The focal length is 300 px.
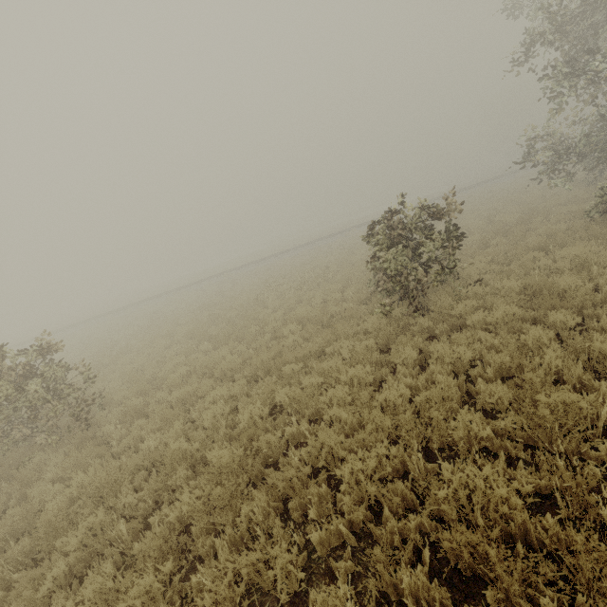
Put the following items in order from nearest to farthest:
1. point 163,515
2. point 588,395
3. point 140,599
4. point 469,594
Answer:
point 469,594 < point 140,599 < point 588,395 < point 163,515

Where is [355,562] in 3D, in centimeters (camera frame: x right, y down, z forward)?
(59, 295, 345)

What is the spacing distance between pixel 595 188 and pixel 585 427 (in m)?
17.3

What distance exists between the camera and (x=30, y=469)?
7.07 meters

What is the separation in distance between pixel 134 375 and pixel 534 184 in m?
29.9

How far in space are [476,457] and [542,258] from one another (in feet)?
24.4

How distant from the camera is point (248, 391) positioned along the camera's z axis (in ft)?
24.4

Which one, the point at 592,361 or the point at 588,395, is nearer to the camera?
the point at 588,395

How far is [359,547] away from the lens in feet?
11.8

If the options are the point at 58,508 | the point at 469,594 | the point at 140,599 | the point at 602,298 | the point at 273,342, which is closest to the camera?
the point at 469,594

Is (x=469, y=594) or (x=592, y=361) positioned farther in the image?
(x=592, y=361)

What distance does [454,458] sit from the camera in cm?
428

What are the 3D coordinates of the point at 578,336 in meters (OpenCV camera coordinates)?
(4.74, 0.56, 5.23)

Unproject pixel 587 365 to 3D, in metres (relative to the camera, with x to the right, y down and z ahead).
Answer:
(4.69, 1.03, 5.01)

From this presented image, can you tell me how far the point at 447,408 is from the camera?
457 cm

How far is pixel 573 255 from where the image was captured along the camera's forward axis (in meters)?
8.26

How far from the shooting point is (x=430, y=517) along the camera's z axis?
140 inches

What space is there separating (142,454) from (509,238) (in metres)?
14.7

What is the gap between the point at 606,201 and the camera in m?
9.97

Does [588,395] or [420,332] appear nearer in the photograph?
[588,395]

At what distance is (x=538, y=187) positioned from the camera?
20.9 meters

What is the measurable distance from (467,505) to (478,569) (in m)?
0.65

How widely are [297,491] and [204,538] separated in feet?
4.51
